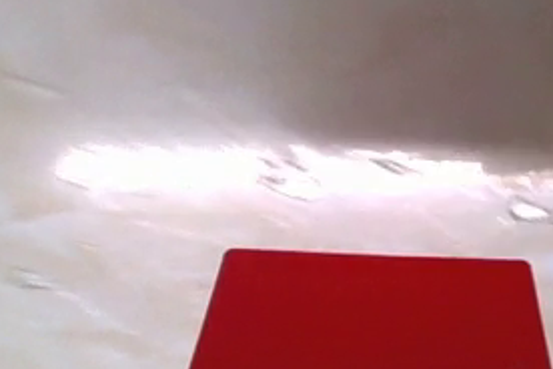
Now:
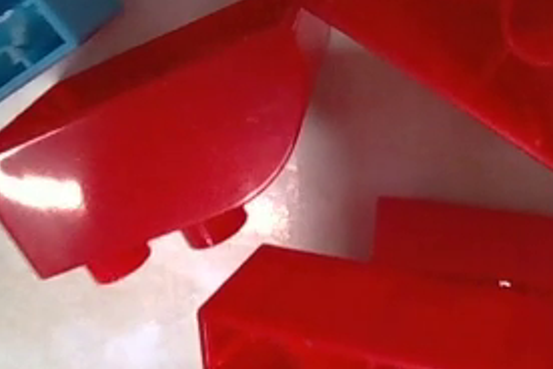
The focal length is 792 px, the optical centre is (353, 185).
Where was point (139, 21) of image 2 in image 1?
out of view
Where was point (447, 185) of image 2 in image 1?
out of view
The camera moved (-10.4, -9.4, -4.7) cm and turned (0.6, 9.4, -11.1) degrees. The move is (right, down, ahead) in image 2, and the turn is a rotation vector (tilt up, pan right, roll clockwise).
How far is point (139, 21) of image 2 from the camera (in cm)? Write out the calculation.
Match in image 1: out of view, so can't triangulate
Depth: about 12.2 cm
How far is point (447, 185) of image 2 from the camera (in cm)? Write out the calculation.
Match in image 1: out of view, so can't triangulate
Depth: about 13.1 cm
